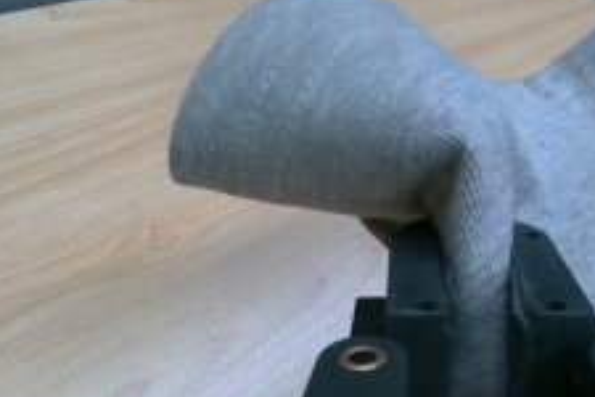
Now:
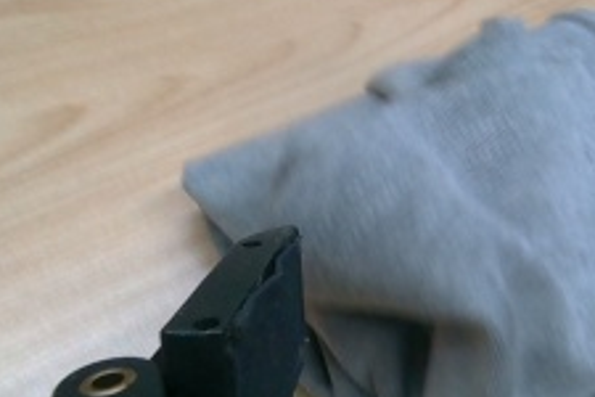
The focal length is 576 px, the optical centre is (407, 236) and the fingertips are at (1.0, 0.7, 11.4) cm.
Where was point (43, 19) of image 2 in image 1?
[103, 290]
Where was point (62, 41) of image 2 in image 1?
[122, 312]
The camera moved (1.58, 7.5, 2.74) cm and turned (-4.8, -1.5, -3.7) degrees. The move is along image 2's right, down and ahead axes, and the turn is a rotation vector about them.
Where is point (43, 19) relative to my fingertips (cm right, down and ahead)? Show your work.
In image 1: (103, 290)
Lens distortion: small
Without the rotation = (103, 290) rotated by (4.8, 1.5, 3.7) degrees = (122, 222)
Parallax in y = 222 - 19 = 203 px
Pixels from centre = 222 - 236 = -14 px
Depth = (focal length * move down - pixels from centre * move ahead) / parallax = (576 * 7.5 - (-14) * 2.74) / 203 = (4320 - (-38.36)) / 203 = 4358.36 / 203 = 21.5 cm
Right of the camera: about -13.7 cm
Down from the camera: about -8.2 cm
Offset = (right, down, depth) - fingertips = (-13.7, -8.2, 21.5) - (1.0, 0.7, 11.4) = (-14.7, -8.9, 10.1) cm
Would the fingertips close on that exact spot? no
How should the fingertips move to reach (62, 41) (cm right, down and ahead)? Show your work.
In image 1: (122, 312)
Lens distortion: small
Without the rotation = (122, 312) rotated by (4.8, 1.5, 3.7) degrees = (140, 245)
Parallax in y = 245 - 41 = 204 px
Pixels from centre = 245 - 236 = 9 px
Depth = (focal length * move down - pixels from centre * move ahead) / parallax = (576 * 7.5 - 9 * 2.74) / 204 = (4320 - 24.66) / 204 = 4295.34 / 204 = 21.1 cm
Right of the camera: about -12.8 cm
Down from the camera: about -7.2 cm
Offset = (right, down, depth) - fingertips = (-12.8, -7.2, 21.1) - (1.0, 0.7, 11.4) = (-13.8, -7.9, 9.7) cm
Would the fingertips close on that exact spot? no
